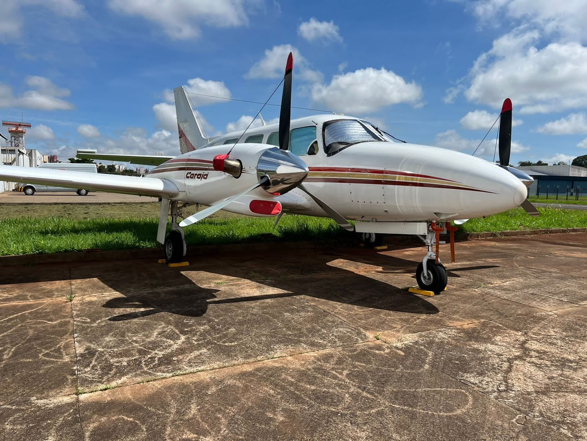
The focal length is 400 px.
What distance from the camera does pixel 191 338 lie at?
4.13 meters

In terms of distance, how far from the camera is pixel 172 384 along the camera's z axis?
317cm

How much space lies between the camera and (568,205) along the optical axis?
34.0 metres

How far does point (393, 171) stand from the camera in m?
5.79

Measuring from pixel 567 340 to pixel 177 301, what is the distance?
4.64 metres

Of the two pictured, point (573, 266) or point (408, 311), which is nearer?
point (408, 311)

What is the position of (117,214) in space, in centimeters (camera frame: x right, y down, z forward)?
(-784, -25, 1783)

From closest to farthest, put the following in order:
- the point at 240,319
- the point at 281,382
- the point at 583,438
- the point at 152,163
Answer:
the point at 583,438
the point at 281,382
the point at 240,319
the point at 152,163

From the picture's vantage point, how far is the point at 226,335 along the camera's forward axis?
4234mm

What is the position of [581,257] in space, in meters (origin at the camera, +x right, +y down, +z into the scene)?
(6.83, 0.88, 9.47)

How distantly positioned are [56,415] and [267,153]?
392 centimetres

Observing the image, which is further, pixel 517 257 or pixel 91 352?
pixel 517 257

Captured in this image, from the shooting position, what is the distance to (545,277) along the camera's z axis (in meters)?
7.25

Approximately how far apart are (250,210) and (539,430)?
421 cm

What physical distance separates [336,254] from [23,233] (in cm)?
781

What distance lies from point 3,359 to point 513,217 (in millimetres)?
18109

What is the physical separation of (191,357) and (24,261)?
6.07m

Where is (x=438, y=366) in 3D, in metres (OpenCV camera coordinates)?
(1.29, 1.29, 3.53)

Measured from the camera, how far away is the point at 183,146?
13805 millimetres

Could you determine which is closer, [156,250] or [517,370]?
[517,370]

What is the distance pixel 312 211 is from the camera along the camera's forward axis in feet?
25.3

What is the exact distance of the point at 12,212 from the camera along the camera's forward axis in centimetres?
1784

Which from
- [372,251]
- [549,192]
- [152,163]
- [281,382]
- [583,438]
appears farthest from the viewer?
[549,192]
